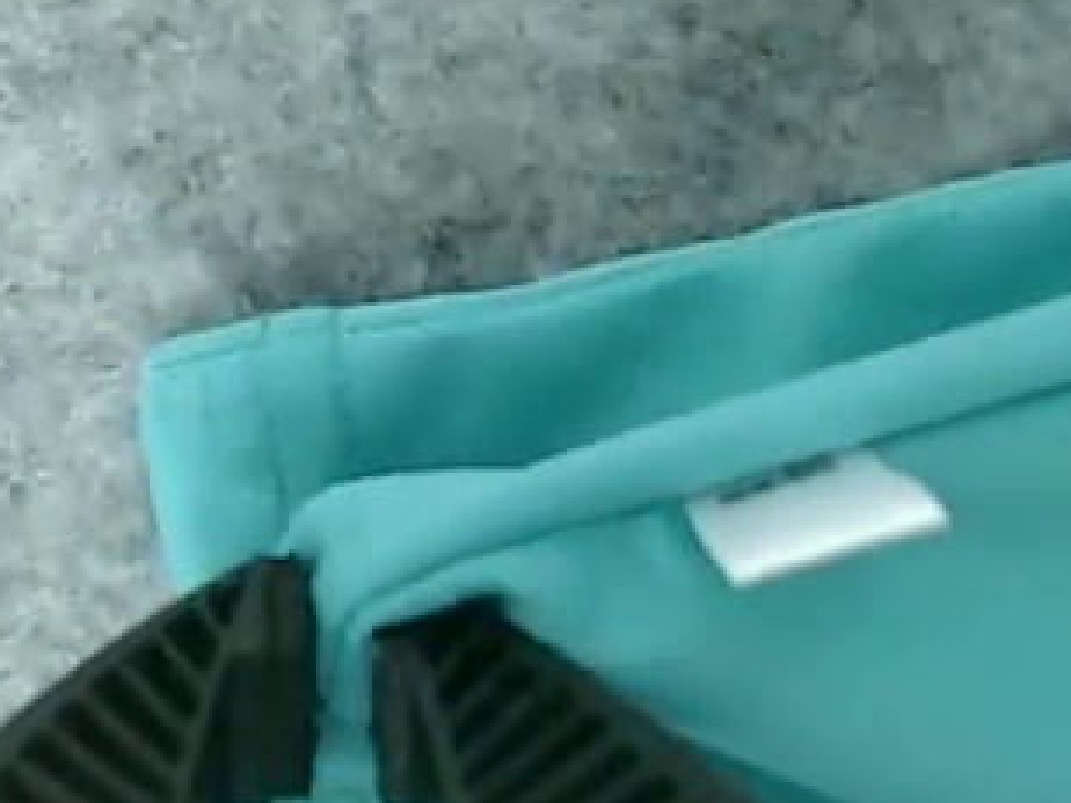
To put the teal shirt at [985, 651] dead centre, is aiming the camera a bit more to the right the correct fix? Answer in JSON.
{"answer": "yes"}

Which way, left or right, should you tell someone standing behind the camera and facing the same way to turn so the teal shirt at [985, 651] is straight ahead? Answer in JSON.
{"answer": "right"}

